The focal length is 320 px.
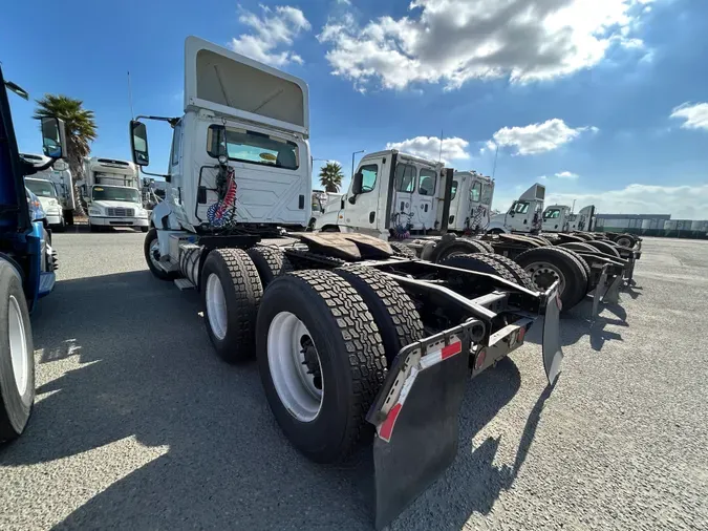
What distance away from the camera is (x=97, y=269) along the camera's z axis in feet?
24.6

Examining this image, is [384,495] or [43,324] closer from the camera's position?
[384,495]

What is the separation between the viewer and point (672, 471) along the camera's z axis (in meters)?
1.98

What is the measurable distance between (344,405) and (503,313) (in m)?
1.64

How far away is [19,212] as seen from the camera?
10.0ft

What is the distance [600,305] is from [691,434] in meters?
4.09

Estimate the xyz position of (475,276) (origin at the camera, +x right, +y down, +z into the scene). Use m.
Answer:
(1.09, 0.10, 2.86)

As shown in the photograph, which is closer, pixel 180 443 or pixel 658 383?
pixel 180 443

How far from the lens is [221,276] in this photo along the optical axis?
3.18m

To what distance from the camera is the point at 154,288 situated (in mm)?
6004

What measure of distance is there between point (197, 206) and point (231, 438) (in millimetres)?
3690

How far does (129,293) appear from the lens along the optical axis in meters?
5.55

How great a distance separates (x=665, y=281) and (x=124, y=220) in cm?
2160

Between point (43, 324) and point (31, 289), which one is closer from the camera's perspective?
point (31, 289)

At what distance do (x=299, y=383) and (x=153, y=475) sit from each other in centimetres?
96

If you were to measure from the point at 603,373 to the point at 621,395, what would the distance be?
17.2 inches

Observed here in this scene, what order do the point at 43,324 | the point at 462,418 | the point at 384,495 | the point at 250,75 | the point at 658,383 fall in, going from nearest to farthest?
the point at 384,495
the point at 462,418
the point at 658,383
the point at 43,324
the point at 250,75

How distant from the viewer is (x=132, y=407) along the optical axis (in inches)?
95.0

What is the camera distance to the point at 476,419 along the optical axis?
2.43 meters

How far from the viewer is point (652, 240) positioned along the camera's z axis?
36.3 m

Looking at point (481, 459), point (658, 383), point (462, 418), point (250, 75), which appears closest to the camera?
point (481, 459)

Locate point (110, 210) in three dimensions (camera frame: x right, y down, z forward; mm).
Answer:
(-11854, -2682, 15523)

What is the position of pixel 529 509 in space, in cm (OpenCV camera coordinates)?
(93, 129, 168)
